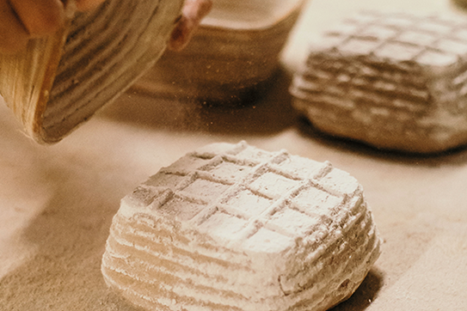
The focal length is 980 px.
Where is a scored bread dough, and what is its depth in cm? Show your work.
Position in the image: (241, 242)
Opposite edges: (104, 258), (375, 227)
Size in the image = sqrt((375 - 104)^2 + (258 - 227)^2) = 273 px
True size: about 22.0 cm
Distance from the camera = focal length * true size / size in the image = 980 * 22.0 / 273 = 79.0 cm
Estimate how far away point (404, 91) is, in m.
1.044
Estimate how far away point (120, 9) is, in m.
0.853
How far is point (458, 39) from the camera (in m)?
1.089
